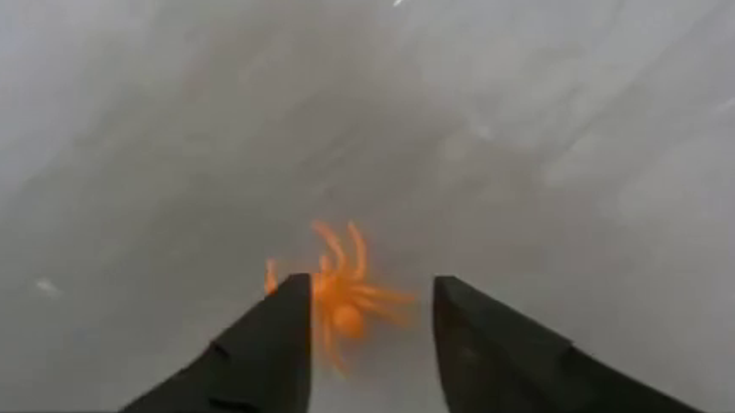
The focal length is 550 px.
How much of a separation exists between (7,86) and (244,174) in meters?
0.058

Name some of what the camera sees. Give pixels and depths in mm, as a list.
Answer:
- orange spider (336, 301): 125 mm

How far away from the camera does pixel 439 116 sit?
12.2 cm

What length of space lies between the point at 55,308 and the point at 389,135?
87 mm

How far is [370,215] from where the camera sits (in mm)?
123

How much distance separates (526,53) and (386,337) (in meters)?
0.069

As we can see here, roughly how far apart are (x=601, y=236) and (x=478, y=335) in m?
0.057

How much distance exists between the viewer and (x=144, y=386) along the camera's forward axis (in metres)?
0.126

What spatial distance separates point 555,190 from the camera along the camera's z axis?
4.87 inches

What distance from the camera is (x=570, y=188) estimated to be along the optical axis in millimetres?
124

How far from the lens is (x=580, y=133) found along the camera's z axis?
4.83 inches

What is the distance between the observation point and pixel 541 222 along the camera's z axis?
0.124m

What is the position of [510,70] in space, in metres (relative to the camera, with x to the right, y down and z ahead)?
(0.031, -0.029, 0.121)

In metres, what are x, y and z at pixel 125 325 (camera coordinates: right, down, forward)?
(-0.057, 0.028, 0.125)

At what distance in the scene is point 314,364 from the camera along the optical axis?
12.6cm
